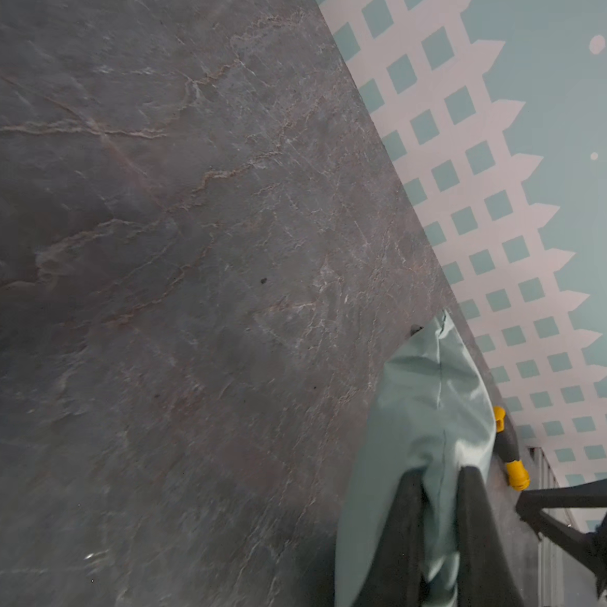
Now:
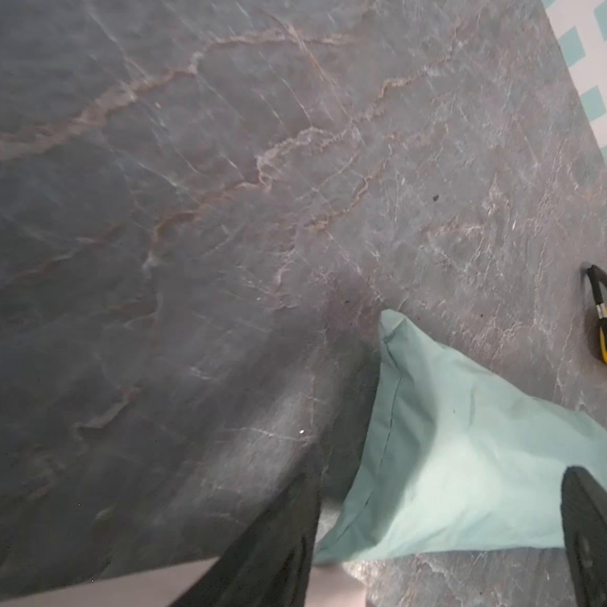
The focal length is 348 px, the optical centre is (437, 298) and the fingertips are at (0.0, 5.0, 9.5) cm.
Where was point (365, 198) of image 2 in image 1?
[181, 287]
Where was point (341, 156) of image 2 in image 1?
[151, 246]
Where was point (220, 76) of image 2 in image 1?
out of view
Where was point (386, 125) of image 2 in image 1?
[207, 214]
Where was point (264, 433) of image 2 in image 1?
[31, 572]
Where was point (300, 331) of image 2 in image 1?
[91, 438]
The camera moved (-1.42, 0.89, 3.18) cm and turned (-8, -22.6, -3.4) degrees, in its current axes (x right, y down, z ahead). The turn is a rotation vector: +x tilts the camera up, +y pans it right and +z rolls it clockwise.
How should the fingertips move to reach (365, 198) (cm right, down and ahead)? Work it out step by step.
Same point in image 1: (181, 287)
Lens distortion: small, but non-square pixels can throw off triangulation
Depth by eye ≈ 16.7 cm
Right of the camera ≈ -3.4 cm
Down from the camera ≈ -4.5 cm
Offset = (right, down, depth) − fingertips = (-3.4, -4.5, 16.7) − (0.0, 5.0, 9.5) = (-3.4, -9.5, 7.2) cm
Would the fingertips close on that exact spot? no
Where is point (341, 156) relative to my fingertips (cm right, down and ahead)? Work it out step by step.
Same point in image 1: (151, 246)
Lens distortion: small, but non-square pixels can throw off triangulation
Depth by eye ≈ 16.2 cm
Right of the camera ≈ -4.5 cm
Down from the camera ≈ -6.2 cm
Offset = (right, down, depth) − fingertips = (-4.5, -6.2, 16.2) − (0.0, 5.0, 9.5) = (-4.5, -11.2, 6.7) cm
Would the fingertips close on that exact spot? no
